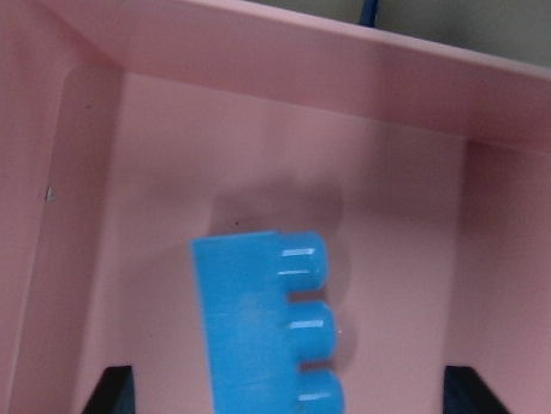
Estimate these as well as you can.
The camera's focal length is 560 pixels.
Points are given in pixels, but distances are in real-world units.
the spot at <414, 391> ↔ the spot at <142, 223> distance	16.6 cm
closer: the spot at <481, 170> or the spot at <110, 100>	the spot at <110, 100>
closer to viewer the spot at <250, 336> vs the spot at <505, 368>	the spot at <250, 336>
